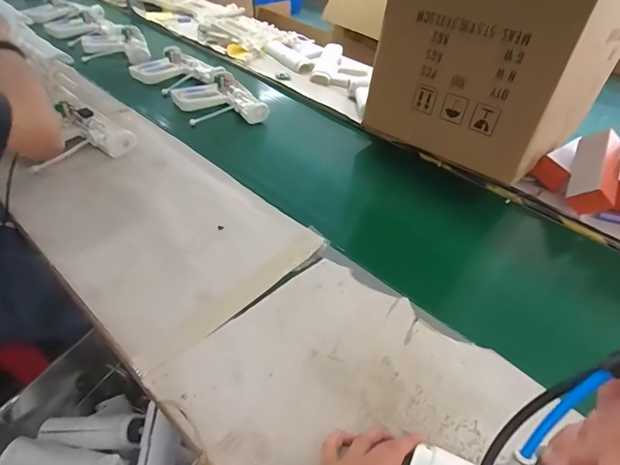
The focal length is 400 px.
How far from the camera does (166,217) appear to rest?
27.50 inches

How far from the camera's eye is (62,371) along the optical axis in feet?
3.04

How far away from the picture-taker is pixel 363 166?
1006mm

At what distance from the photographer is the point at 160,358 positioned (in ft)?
1.66

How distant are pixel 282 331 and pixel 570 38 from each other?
0.64 metres

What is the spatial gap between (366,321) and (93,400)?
0.81 metres

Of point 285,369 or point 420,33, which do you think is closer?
point 285,369

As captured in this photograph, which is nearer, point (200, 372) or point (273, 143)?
point (200, 372)

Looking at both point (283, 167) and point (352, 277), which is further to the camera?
point (283, 167)

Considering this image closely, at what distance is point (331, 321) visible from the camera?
565mm

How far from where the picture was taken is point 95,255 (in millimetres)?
610

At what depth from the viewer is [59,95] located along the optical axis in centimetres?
99.3

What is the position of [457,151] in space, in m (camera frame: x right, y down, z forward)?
(0.301, -0.166, 0.819)

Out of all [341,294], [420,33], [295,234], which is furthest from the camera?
[420,33]

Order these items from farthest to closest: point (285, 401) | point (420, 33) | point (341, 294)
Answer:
point (420, 33), point (341, 294), point (285, 401)

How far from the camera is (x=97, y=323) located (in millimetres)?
555

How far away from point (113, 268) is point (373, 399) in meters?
0.41

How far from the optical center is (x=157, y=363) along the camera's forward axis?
1.644 feet

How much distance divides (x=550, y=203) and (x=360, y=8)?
1339 millimetres

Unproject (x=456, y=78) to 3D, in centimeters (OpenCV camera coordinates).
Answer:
(27.9, -29.5, 76.6)

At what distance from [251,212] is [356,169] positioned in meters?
0.39

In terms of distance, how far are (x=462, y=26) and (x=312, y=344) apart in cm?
61.7

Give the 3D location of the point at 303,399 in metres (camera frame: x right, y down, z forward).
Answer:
(-0.008, 0.201, 0.482)
